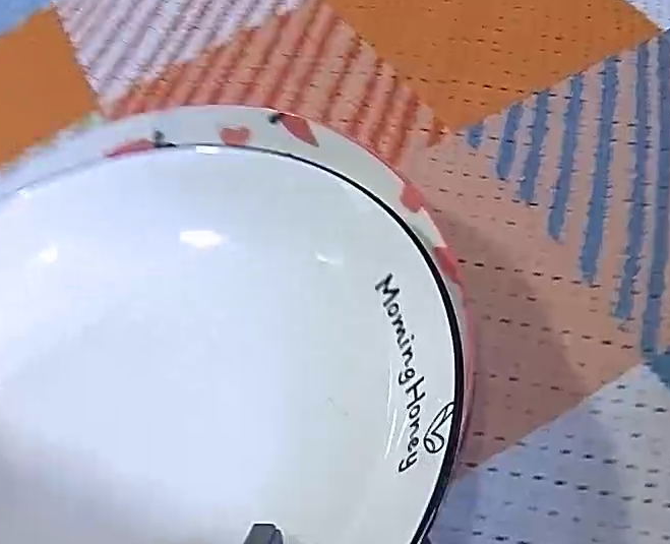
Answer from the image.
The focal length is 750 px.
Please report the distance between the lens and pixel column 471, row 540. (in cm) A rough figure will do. Roughly 19cm.
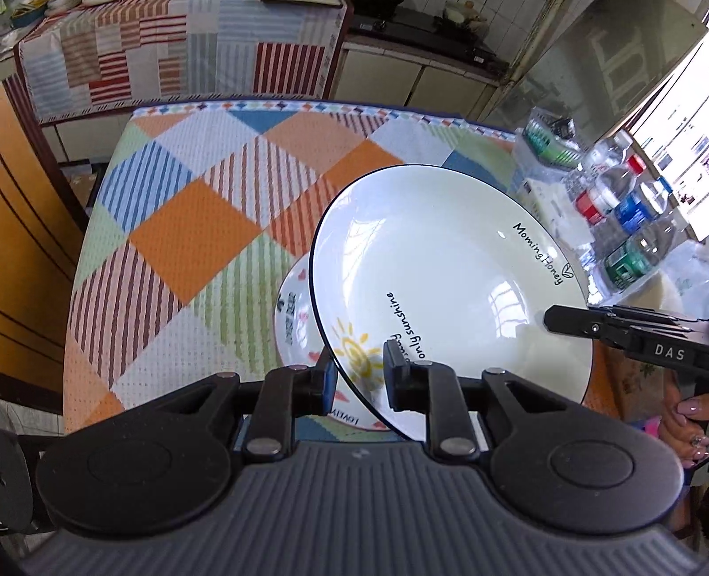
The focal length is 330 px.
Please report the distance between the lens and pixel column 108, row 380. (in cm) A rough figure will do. Roughly 24cm.
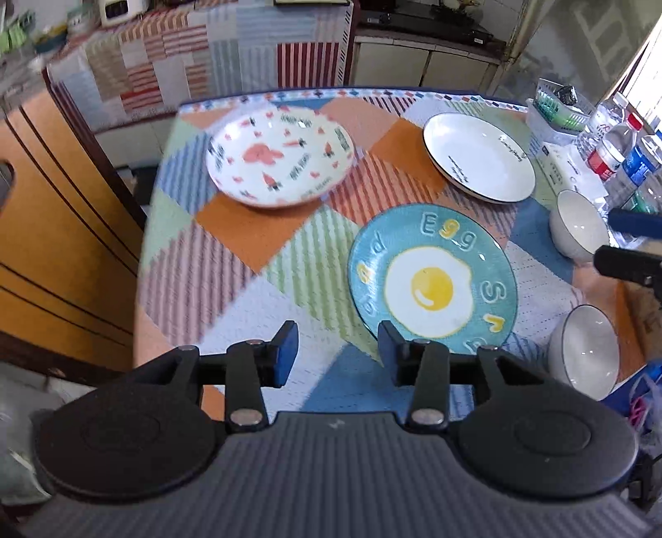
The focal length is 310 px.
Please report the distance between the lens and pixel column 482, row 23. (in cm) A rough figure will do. Roughly 112cm.
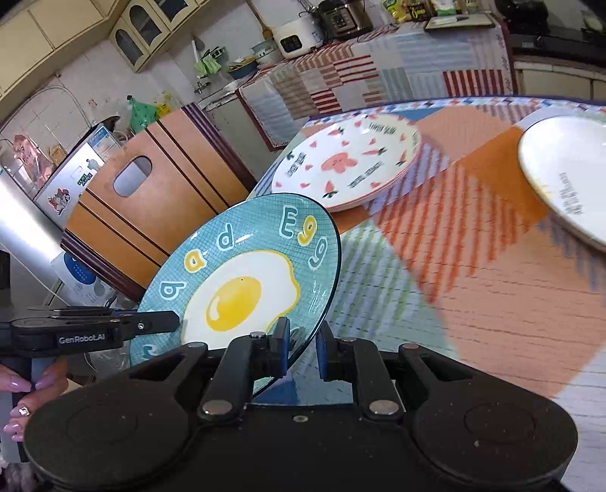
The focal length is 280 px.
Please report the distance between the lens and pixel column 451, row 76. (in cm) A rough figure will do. Roughly 79cm.
